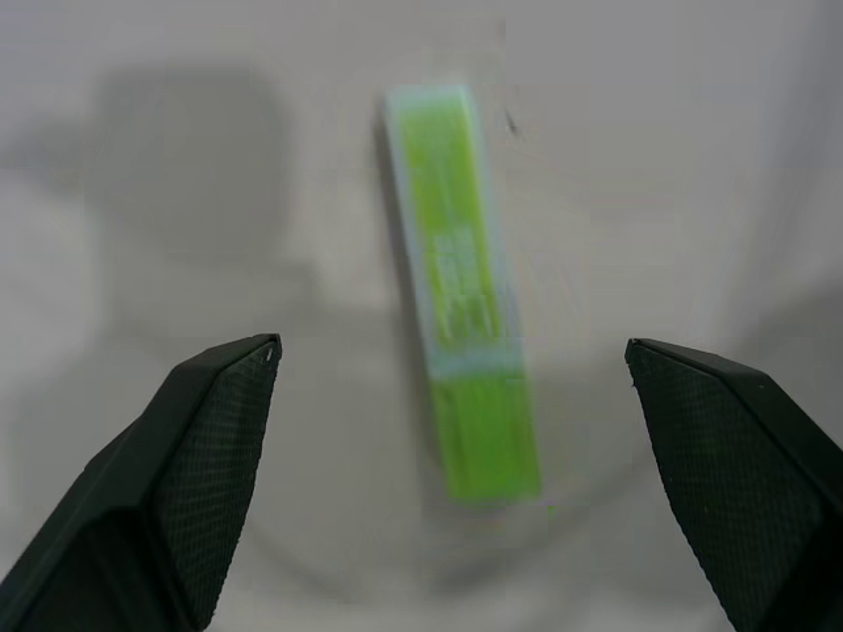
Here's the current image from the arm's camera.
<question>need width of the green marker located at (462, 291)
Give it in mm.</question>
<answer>27</answer>
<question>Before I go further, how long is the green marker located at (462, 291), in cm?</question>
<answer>12</answer>
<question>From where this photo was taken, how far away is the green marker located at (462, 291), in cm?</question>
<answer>15</answer>
